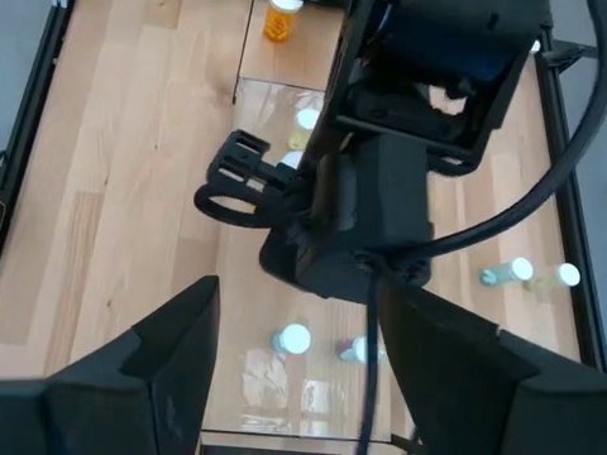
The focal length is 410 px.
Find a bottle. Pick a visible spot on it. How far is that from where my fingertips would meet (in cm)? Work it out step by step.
Where the fingertips would meet: pixel (293, 295), depth ≈ 10.9 cm
Bottle: pixel (515, 271), depth ≈ 47.4 cm
Forward = object depth - fingertip depth = 47.4 - 10.9 = 36.5 cm
Right of the fingertips ≈ 29.5 cm
Down from the fingertips ≈ 3.4 cm
Distance = √(forward² + right² + down²) = √(36.5² + 29.5² + 3.4²) = 47.1 cm
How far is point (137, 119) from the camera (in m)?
0.53
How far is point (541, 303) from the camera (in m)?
0.53
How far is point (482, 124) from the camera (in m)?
0.19
